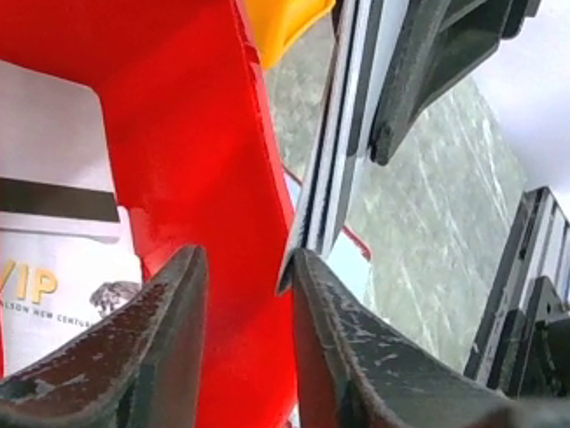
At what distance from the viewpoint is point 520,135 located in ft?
2.645

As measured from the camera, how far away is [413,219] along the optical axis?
493mm

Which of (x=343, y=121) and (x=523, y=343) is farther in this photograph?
(x=523, y=343)

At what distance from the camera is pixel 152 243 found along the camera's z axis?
0.261 metres

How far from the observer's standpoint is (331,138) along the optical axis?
13.4 cm

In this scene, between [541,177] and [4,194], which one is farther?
[541,177]

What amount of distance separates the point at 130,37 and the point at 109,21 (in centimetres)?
1.2

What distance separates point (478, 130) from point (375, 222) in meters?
0.296

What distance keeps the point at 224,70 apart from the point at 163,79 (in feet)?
0.099

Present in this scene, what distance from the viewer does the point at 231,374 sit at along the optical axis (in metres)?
0.232

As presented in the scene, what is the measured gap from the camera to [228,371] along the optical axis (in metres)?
0.233

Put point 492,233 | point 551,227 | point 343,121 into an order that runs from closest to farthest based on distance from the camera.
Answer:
point 343,121
point 492,233
point 551,227

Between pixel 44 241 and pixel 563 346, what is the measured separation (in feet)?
1.471

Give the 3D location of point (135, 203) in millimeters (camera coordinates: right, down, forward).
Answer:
(-58, -4, 265)

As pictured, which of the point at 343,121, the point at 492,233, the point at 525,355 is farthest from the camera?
the point at 492,233

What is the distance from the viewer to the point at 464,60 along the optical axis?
207 millimetres

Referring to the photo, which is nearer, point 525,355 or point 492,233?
point 525,355

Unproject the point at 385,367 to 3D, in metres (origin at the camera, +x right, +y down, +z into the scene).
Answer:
(0.013, 0.020, 0.092)

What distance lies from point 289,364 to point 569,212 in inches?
27.22

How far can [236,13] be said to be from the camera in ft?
0.813

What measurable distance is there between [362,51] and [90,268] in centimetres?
14.6

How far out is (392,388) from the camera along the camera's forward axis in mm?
81

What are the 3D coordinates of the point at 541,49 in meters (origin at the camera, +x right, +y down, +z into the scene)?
(0.281, -0.181, 0.752)
